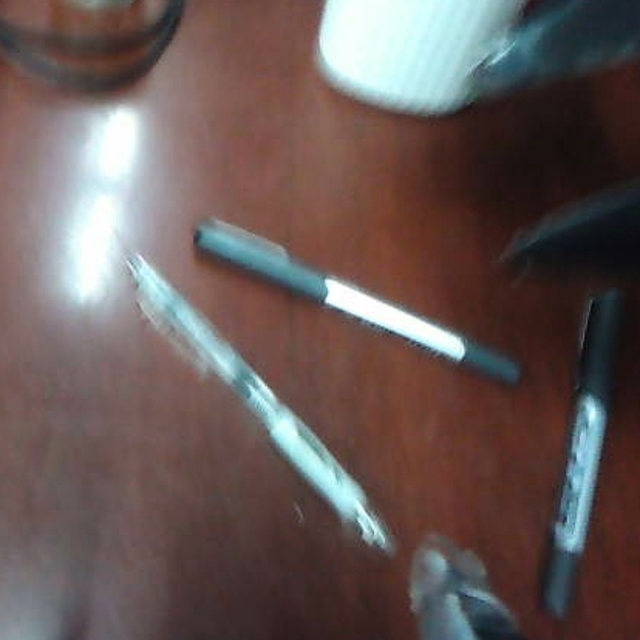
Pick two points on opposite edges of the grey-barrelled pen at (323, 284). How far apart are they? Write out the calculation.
Real span ≈ 13.8 cm
Edge pixels: (198, 228), (520, 373)
Span in the image = √((520 - 198)² + (373 - 228)²) = 353 px
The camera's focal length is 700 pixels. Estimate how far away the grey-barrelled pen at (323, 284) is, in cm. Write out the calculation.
Distance = focal length × real span / span in the image = 700 × 13.8 / 353 = 27.4 cm
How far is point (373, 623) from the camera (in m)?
0.221
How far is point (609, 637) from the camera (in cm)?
22.4
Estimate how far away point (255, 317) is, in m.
0.278
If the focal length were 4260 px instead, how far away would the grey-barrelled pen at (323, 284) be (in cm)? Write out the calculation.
Distance = focal length × real span / span in the image = 4260 × 13.8 / 353 = 166.5 cm
